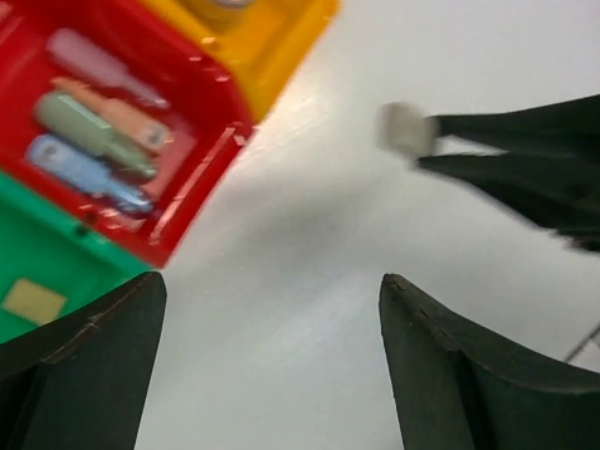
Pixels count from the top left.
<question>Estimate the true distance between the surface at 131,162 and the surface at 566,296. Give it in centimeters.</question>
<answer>About 44.4 centimeters.</answer>
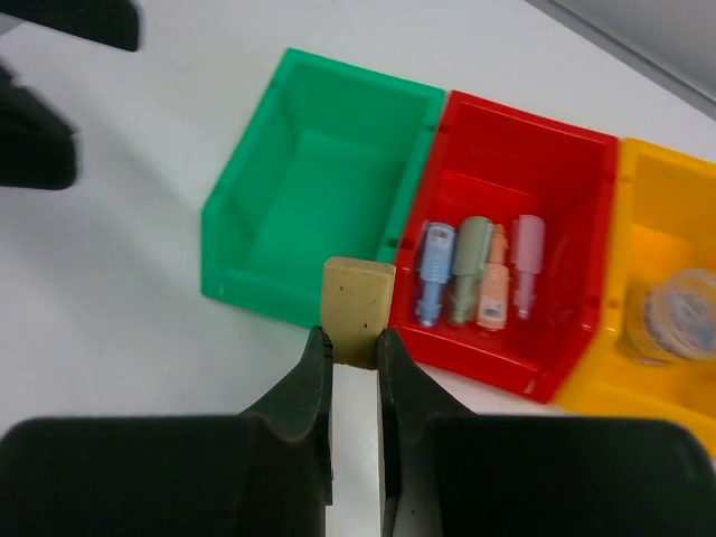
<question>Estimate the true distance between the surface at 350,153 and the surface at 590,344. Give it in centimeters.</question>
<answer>About 23.3 centimeters.</answer>
